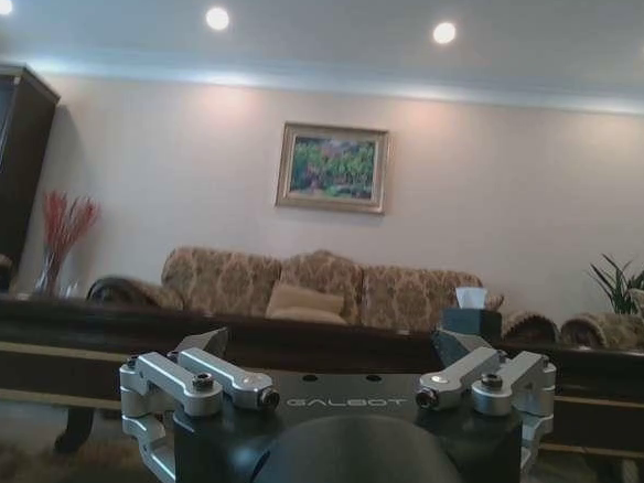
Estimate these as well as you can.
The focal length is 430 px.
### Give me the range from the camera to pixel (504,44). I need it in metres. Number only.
3.010

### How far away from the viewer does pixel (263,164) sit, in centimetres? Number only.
324.7

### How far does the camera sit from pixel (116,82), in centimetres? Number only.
338.3

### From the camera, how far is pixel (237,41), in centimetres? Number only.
317.5

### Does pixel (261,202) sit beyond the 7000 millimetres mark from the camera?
no

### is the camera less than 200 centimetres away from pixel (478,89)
no

